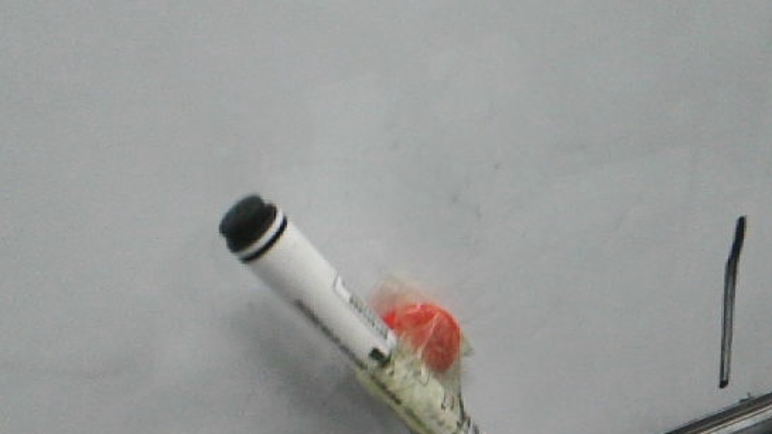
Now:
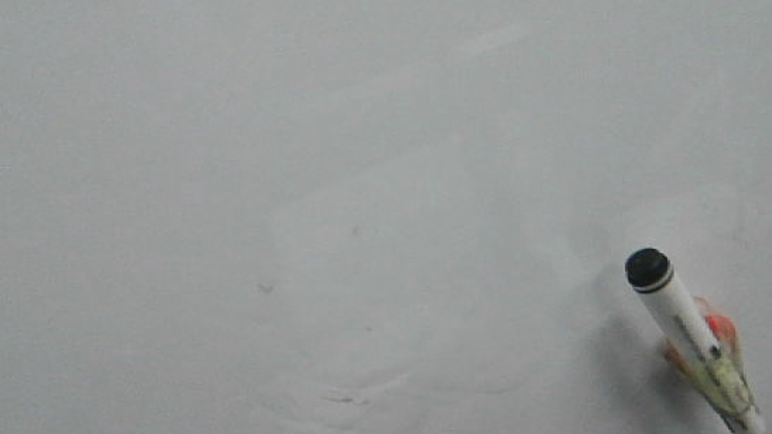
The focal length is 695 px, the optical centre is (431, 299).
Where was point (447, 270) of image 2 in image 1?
out of view
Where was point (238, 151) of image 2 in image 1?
out of view
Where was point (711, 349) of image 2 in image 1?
[372, 353]
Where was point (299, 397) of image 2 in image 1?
out of view
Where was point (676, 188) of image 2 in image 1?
[339, 116]
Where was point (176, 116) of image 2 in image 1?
out of view
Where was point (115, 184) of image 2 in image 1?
out of view
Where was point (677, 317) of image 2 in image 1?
[301, 302]
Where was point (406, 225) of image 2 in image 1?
out of view
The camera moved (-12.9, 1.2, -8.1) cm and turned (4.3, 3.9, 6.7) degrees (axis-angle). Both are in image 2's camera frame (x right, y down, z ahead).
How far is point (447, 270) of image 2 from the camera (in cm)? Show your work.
In image 1: out of view, so can't triangulate
Depth ≈ 23.1 cm
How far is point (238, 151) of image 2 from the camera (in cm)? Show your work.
In image 1: out of view, so can't triangulate
Depth ≈ 19.3 cm
